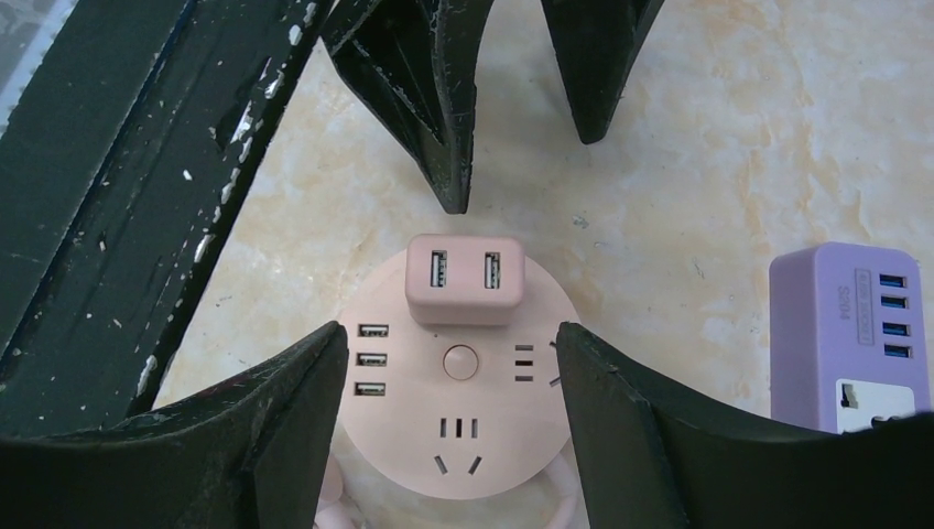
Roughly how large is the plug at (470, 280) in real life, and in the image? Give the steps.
True size ≈ 3.9 cm
Edge pixels: (406, 279), (524, 281)
Apparent size = √((524 − 406)² + (281 − 279)²) = 118 px
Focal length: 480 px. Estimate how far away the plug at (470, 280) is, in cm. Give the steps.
Depth = focal length × true size ÷ apparent size = 480 × 3.9 ÷ 118 = 15.9 cm
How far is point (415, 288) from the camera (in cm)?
15.7
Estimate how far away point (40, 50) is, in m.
0.244
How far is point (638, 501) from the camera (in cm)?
8.5
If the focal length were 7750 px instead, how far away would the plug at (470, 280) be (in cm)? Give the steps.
Depth = focal length × true size ÷ apparent size = 7750 × 3.9 ÷ 118 = 256.1 cm
